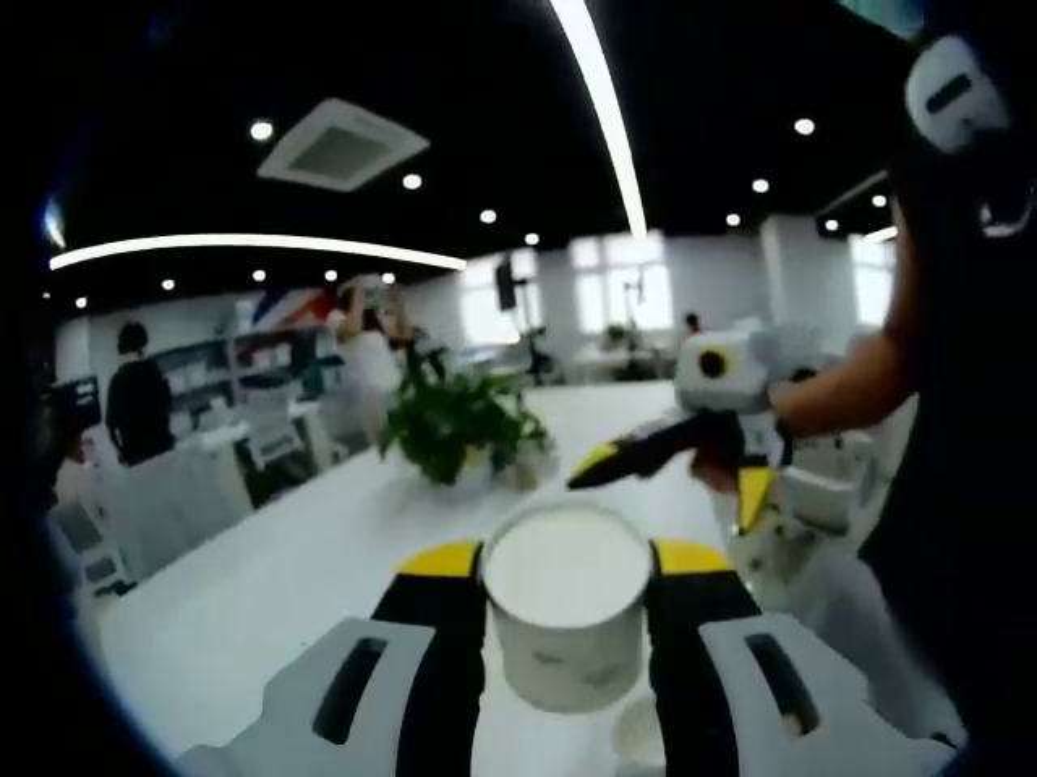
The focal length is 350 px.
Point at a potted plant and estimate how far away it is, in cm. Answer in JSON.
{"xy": [462, 420], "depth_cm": 71.2}
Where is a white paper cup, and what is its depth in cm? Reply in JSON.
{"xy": [567, 570], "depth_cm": 8.7}
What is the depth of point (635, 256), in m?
5.254
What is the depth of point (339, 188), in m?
1.939
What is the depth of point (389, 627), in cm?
6.2
